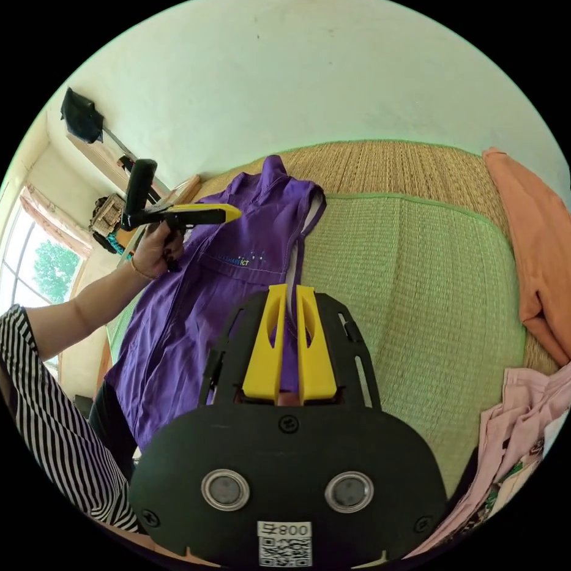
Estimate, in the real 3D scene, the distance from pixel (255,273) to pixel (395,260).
22.5 centimetres.

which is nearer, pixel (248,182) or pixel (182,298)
Pixel (182,298).

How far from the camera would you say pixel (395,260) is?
20.4 centimetres.

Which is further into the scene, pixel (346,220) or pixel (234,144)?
Pixel (234,144).

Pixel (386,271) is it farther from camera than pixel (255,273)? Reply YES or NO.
NO.

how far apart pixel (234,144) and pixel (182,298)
63.0 centimetres.

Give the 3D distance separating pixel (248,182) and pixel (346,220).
39.0 centimetres.

